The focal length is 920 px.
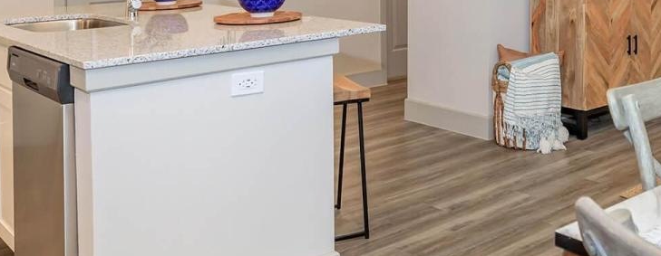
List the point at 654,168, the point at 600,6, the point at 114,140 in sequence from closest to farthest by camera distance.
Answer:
the point at 654,168
the point at 114,140
the point at 600,6

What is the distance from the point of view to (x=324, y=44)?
297 cm

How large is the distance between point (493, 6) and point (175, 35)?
2.62 meters

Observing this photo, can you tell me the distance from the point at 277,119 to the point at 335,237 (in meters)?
0.90

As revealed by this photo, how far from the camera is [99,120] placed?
8.38ft

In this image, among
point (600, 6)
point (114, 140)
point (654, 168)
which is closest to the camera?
point (654, 168)

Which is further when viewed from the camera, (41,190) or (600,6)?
(600,6)

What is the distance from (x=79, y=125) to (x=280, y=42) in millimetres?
593

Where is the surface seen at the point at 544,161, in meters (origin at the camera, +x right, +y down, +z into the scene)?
(1.12, 0.18, 4.70)

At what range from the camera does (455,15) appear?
5384mm

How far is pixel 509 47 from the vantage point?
5.27m

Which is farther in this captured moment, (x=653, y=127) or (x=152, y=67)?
(x=653, y=127)

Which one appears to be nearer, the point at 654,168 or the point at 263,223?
the point at 654,168

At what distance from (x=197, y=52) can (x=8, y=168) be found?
1.04 meters

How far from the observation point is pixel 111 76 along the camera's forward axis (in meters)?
2.53

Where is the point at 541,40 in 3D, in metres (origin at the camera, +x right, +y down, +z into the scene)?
(1.23, -0.52, 5.25)

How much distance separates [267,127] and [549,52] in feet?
9.09

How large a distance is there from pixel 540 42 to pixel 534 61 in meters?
0.37

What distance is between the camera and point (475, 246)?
11.4 ft

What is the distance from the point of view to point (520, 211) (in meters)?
3.87

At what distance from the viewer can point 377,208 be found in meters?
4.02

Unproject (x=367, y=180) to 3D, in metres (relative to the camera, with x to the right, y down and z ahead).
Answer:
(0.19, 0.25, 4.49)

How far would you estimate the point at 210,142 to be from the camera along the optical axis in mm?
2761
